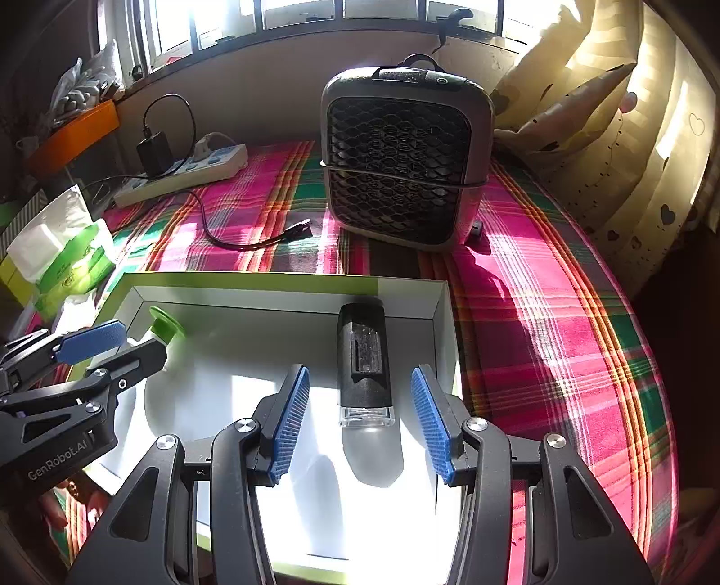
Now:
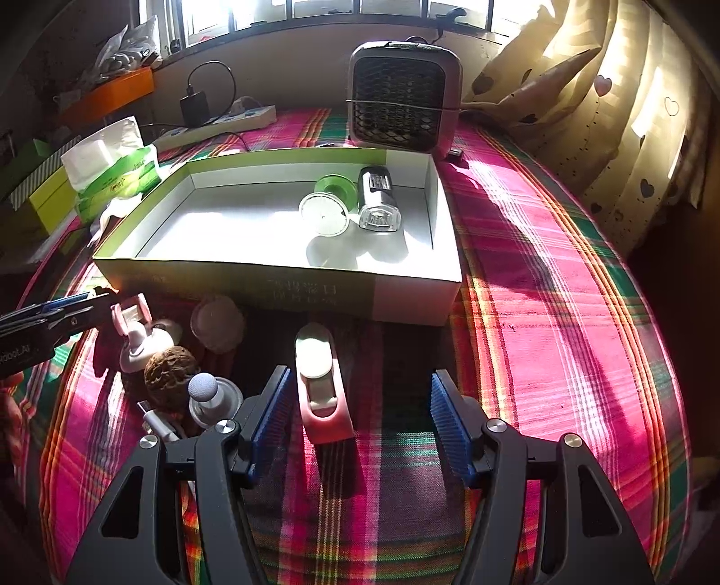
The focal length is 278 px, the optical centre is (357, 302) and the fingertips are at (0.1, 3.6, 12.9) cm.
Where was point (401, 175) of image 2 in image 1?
[401, 305]
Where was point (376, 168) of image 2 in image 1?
[365, 304]
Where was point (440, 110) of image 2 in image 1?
[459, 187]
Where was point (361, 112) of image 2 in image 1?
[343, 185]
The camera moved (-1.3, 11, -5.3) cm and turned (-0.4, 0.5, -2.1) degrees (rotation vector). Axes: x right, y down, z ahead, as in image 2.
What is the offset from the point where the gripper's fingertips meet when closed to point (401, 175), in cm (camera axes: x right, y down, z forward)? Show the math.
Match in image 1: (401, 305)
Lens distortion: too large to triangulate
Depth by eye ≈ 21.6 cm
Right of the camera ≈ 3.7 cm
Down from the camera ≈ -10.8 cm
Offset = (right, down, depth) - fingertips = (3.7, -10.8, 21.6) - (0.1, 3.6, 12.9) = (3.6, -14.4, 8.7) cm
Between the fingers? no
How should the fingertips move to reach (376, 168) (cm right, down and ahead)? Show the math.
Match in image 1: (365, 304)
Lens distortion: too large to triangulate
Depth by eye ≈ 20.6 cm
Right of the camera ≈ 1.6 cm
Down from the camera ≈ -10.8 cm
Offset = (right, down, depth) - fingertips = (1.6, -10.8, 20.6) - (0.1, 3.6, 12.9) = (1.5, -14.4, 7.7) cm
Between the fingers? no
